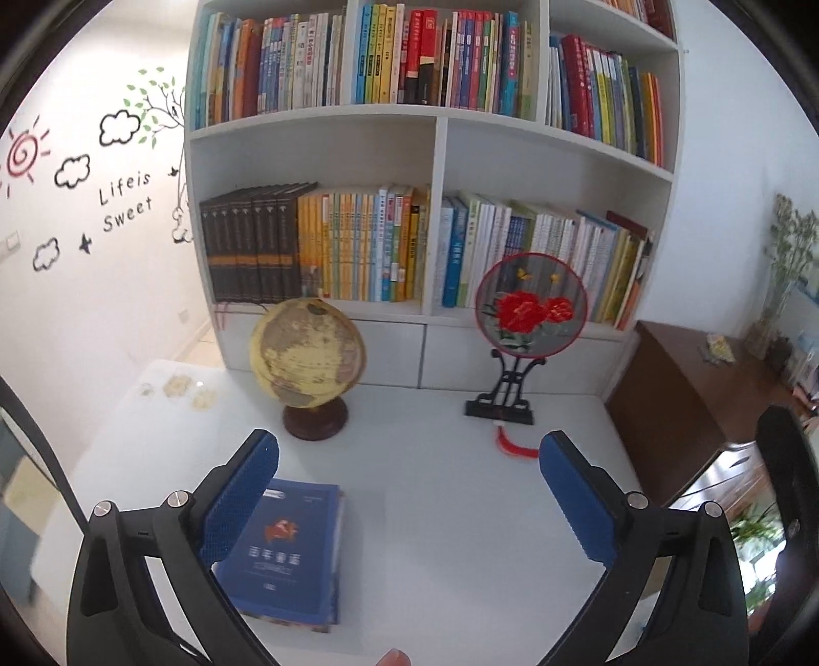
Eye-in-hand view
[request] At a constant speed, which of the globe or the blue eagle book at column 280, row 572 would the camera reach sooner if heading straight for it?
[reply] The blue eagle book
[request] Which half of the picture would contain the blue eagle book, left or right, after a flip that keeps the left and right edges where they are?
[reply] Left
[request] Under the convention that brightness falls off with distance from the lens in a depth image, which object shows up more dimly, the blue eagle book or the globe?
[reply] The globe
